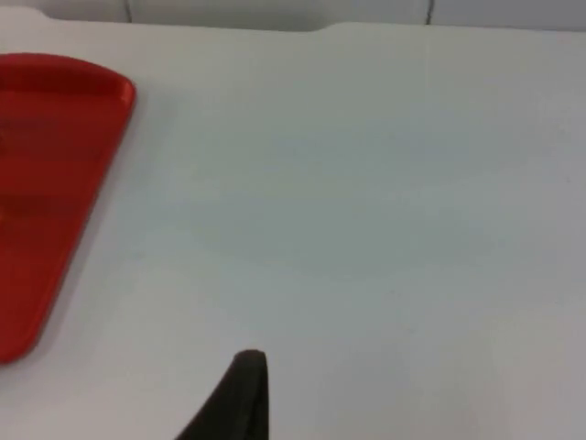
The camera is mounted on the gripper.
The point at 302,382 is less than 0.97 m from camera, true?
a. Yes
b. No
a

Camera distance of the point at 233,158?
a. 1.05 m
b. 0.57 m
b

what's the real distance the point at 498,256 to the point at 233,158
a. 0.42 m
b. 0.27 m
b

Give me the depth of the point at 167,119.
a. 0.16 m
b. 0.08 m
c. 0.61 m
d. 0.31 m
c

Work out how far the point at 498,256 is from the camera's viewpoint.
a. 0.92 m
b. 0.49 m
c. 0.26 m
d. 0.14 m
b

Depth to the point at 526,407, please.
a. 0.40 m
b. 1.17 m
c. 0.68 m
a

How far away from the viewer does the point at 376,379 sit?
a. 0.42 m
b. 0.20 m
a

